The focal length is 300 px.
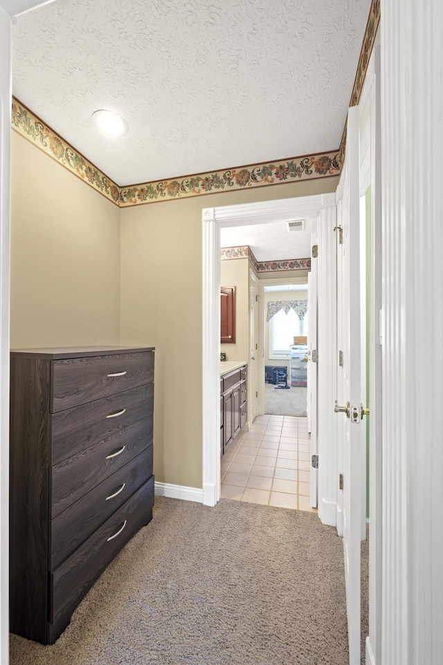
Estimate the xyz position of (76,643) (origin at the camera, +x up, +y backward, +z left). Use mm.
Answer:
(-1292, -1255, 602)

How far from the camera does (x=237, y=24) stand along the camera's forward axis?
3.89ft

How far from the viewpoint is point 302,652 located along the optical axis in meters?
1.23

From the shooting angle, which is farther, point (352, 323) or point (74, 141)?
point (74, 141)

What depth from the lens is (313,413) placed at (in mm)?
2391

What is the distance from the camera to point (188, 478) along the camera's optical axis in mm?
2363

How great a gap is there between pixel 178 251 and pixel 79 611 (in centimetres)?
220

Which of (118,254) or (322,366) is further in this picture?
(118,254)

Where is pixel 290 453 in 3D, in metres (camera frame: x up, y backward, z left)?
(-1.37, -3.40, -0.77)

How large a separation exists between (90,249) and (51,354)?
3.89 ft

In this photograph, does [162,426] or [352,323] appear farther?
[162,426]

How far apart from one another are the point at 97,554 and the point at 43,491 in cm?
54

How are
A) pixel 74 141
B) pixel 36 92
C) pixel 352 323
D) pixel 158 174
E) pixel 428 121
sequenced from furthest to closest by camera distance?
pixel 158 174
pixel 74 141
pixel 36 92
pixel 352 323
pixel 428 121

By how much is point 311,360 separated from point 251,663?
1697 millimetres

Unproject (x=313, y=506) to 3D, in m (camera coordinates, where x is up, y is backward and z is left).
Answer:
(-1.32, -2.28, -0.69)

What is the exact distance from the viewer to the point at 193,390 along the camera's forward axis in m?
2.36

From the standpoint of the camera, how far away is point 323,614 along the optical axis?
140cm

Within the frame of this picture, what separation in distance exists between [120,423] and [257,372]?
344cm

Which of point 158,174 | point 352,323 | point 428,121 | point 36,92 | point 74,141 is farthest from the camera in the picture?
point 158,174

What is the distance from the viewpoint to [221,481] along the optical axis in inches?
107

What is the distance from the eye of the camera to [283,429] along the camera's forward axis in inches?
170

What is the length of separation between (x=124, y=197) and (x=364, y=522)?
9.68 feet

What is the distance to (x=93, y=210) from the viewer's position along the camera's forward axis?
7.33 feet
